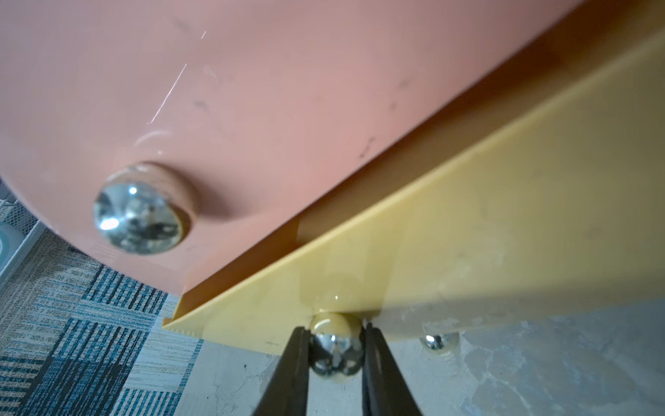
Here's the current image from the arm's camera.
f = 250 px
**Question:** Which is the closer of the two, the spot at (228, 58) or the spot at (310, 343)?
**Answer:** Going with the spot at (228, 58).

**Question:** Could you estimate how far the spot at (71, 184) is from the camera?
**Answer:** Close to 73 mm.

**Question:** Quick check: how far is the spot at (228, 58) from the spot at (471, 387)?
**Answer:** Best guess: 224 mm.

